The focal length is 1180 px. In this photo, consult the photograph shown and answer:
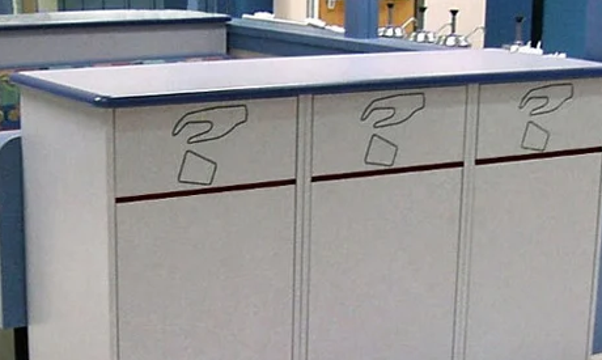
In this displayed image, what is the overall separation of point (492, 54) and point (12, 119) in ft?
7.48

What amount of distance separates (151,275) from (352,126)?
0.78 meters

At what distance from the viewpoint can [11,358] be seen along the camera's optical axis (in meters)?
3.81

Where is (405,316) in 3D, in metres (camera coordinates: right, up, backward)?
(0.33, -0.43, -3.78)

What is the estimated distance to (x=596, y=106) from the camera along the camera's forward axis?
4.10 meters

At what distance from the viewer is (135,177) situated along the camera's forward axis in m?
3.17

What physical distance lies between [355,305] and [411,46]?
174cm

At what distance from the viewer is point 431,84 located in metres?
3.69

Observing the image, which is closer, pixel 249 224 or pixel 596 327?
pixel 249 224

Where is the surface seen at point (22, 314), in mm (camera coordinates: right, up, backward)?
(-875, -424, -3670)

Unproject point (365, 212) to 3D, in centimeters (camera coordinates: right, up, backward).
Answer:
(20, -10, -364)

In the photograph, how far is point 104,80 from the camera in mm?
3414

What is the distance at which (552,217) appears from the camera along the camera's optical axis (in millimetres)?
4058

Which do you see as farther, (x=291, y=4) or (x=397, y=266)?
(x=291, y=4)

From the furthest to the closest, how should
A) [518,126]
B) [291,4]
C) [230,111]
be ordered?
[291,4], [518,126], [230,111]

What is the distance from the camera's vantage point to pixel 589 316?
4234 mm

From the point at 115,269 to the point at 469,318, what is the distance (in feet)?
4.28

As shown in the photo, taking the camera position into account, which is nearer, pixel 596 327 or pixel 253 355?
pixel 253 355

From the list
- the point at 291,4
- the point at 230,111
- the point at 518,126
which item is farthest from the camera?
the point at 291,4

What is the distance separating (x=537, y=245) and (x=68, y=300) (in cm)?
161

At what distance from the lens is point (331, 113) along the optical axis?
3517 millimetres

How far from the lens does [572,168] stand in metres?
4.07

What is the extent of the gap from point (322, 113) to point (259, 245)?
1.42 ft
